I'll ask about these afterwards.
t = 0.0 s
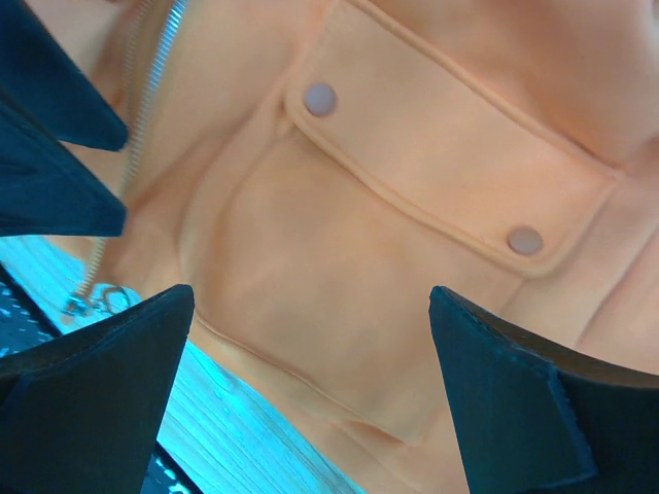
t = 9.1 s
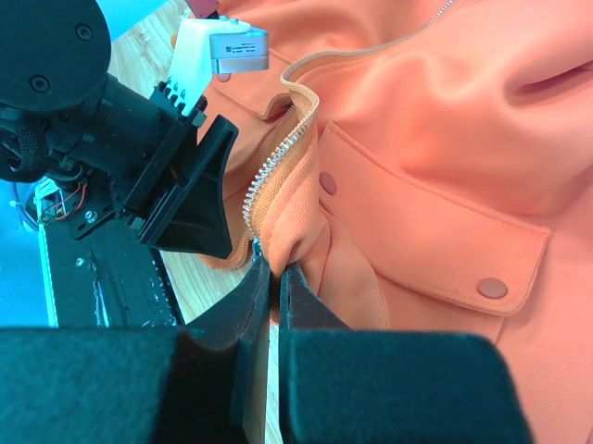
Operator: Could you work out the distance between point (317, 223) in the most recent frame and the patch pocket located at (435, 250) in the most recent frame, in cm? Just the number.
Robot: 12.8
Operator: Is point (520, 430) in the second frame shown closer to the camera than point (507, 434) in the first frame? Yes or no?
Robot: Yes.
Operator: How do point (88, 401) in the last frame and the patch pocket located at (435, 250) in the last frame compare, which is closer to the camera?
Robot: point (88, 401) in the last frame
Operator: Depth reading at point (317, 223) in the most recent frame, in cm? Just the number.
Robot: 13.4
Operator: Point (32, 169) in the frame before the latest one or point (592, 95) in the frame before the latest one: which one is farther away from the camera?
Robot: point (592, 95) in the frame before the latest one
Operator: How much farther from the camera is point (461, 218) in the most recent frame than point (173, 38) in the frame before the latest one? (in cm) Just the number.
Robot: 4.8
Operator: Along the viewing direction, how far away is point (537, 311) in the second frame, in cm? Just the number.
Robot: 20.0
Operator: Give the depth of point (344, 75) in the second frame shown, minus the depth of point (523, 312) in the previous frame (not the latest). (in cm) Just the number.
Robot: 5.8
